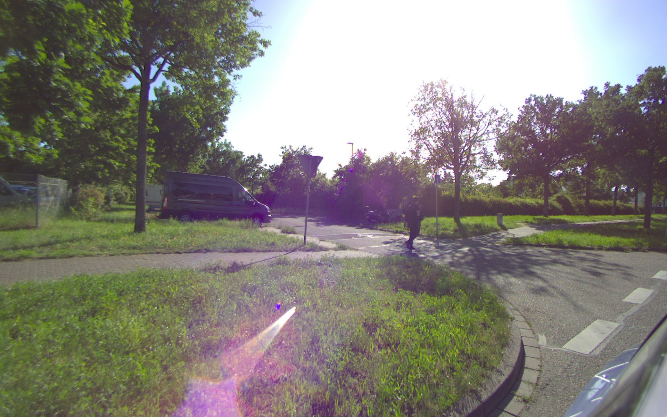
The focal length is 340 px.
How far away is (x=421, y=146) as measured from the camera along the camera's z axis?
21.3 meters

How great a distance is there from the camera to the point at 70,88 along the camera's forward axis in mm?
3962

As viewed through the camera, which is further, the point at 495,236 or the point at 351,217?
the point at 351,217

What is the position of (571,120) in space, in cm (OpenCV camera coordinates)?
(2014, -674, 2868)

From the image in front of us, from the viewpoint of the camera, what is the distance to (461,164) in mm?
21519

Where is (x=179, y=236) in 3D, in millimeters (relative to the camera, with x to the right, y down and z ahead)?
(-4110, 859, 9486)

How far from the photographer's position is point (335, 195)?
36.0 metres

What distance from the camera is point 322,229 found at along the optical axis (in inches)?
750

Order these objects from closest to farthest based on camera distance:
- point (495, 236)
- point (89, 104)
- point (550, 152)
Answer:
point (89, 104) → point (495, 236) → point (550, 152)

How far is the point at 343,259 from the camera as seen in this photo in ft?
26.4

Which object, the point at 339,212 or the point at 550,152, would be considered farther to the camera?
the point at 339,212

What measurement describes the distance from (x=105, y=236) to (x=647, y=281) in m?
12.3

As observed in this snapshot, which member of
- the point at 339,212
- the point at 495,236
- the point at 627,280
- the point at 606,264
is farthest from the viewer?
the point at 339,212

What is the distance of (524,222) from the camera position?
76.8 ft

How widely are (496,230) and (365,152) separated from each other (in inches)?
789

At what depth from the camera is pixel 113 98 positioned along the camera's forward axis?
14.5 ft

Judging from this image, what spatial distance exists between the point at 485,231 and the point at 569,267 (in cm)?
978

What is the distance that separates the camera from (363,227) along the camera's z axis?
20.8m

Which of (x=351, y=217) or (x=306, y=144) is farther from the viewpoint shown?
(x=306, y=144)

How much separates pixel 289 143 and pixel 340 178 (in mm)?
7412

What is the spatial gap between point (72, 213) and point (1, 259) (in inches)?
364

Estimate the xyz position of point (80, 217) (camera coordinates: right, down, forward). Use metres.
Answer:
(-10.04, 0.50, 13.92)

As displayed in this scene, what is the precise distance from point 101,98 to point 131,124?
57.7 feet
